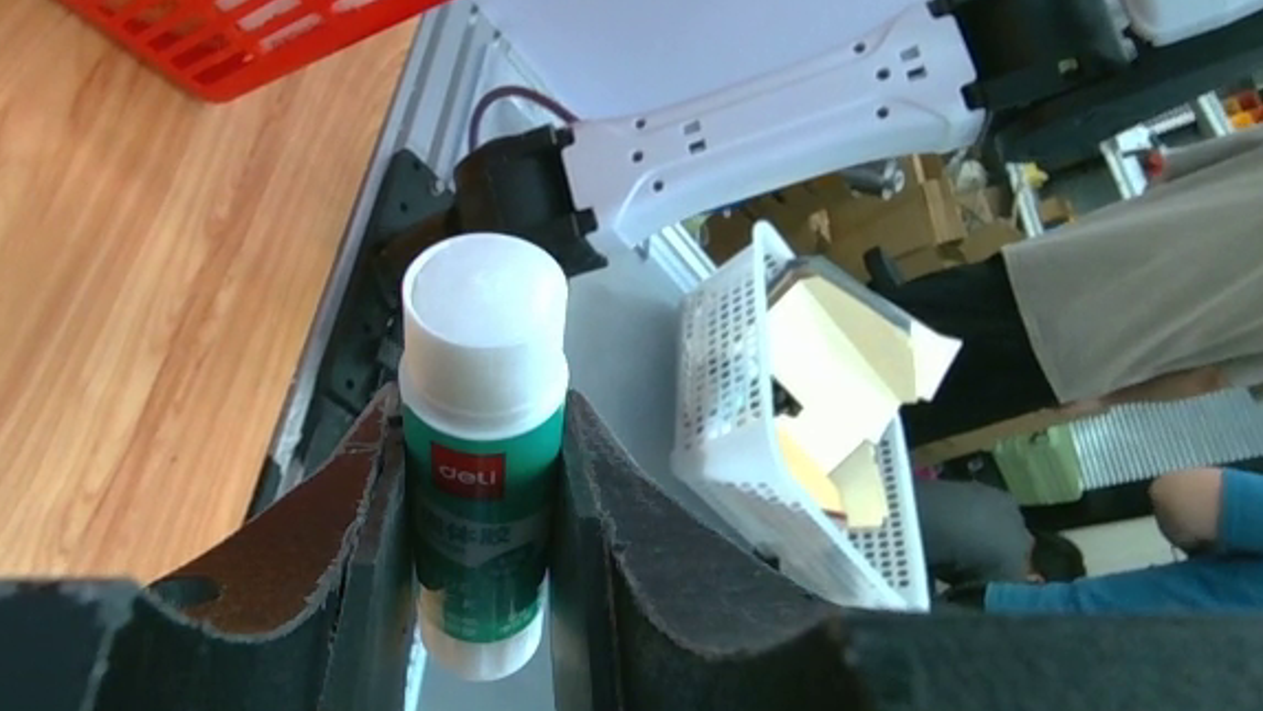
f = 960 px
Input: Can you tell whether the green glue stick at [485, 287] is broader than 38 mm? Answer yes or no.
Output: no
